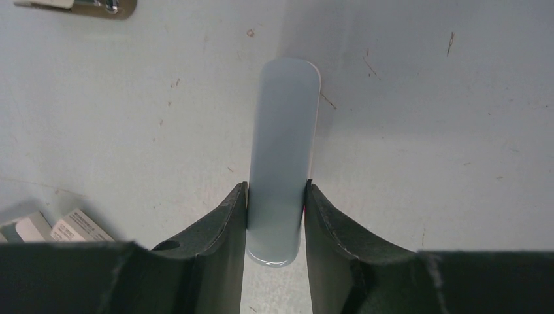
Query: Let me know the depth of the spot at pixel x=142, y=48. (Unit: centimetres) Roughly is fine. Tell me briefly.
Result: Roughly 18 centimetres.
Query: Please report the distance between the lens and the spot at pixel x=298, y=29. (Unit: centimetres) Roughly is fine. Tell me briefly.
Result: About 15 centimetres from the camera.
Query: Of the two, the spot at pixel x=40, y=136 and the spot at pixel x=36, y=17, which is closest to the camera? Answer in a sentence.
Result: That's the spot at pixel x=36, y=17.
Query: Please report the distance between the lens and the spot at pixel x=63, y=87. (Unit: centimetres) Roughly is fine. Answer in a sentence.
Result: It's 20 centimetres away.
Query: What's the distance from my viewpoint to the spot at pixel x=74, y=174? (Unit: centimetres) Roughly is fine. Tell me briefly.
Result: 23 centimetres, roughly.
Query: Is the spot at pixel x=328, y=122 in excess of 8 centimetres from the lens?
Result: Yes.
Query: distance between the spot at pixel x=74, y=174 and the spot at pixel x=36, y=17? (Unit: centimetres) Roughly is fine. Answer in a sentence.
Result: The distance is about 11 centimetres.
